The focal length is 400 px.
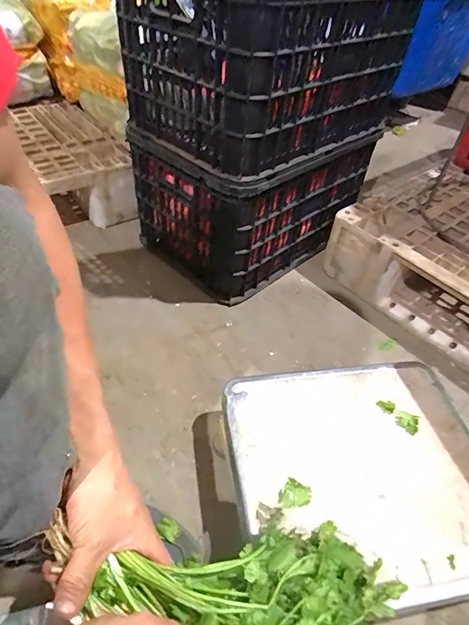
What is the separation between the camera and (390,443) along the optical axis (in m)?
0.529

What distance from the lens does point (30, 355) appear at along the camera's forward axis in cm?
21.1

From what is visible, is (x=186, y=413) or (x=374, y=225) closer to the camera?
(x=186, y=413)

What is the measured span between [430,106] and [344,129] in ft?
4.335

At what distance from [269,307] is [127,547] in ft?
1.790

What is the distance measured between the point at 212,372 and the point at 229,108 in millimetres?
427

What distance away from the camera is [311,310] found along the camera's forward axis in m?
0.832

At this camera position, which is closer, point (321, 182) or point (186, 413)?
point (186, 413)

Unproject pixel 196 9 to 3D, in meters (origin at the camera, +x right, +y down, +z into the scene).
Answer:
(-0.051, -0.409, 0.534)

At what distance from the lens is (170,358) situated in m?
0.731

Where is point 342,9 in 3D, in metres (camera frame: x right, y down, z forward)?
(0.152, -0.428, 0.558)

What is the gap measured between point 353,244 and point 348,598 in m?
0.631

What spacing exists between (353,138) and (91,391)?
2.337ft

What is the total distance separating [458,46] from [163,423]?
1570 millimetres

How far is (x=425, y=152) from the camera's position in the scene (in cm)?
153.3

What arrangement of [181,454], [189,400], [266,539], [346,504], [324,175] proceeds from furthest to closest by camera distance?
[324,175] → [189,400] → [181,454] → [346,504] → [266,539]

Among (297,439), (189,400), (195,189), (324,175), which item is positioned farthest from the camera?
(324,175)

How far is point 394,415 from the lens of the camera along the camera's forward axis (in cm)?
55.6

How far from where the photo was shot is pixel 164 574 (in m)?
0.355

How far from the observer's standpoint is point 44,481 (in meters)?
0.298

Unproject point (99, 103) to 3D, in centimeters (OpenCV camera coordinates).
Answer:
(-32.9, -50.8, 96.1)

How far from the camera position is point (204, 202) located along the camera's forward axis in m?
0.718

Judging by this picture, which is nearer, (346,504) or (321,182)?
(346,504)
